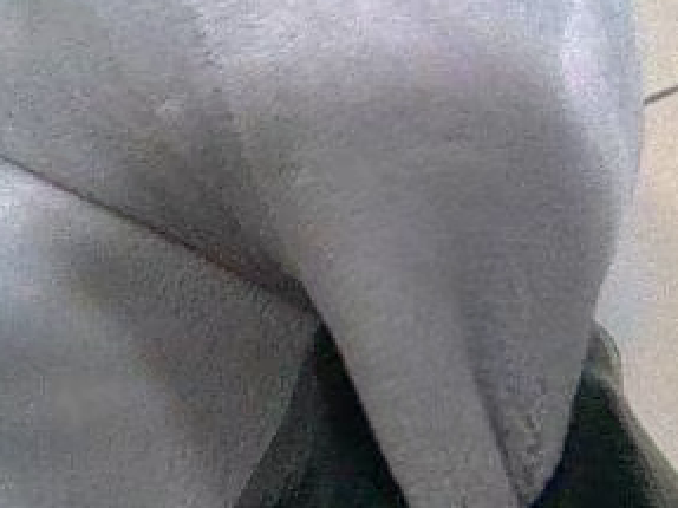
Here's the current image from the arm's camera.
distance the soft pale grey fabric pillow at 287,98 and the point at 476,67
-> 1.5 cm
Find the distance between the soft pale grey fabric pillow at 287,98 and the camera.
[a] 7.3 cm [b] 17.3 cm [c] 11.2 cm [d] 26.8 cm
-> a
Distance from camera to the point at 119,282 minus distance to the point at 471,202: what is it?
[a] 4.1 cm [b] 7.0 cm
-> a
i need the depth for the point at 41,447
[a] 5.2 cm [b] 11.6 cm [c] 3.5 cm [d] 7.8 cm
-> b
Compute the depth of the point at 504,499 in camera coordinates.
[a] 3.4 cm [b] 1.8 cm [c] 6.4 cm
-> c
Depth to the point at 301,228, please.
[a] 9.9 cm [b] 7.0 cm
-> b
Range to the point at 435,367?
[a] 6.5 cm [b] 10.2 cm
-> a
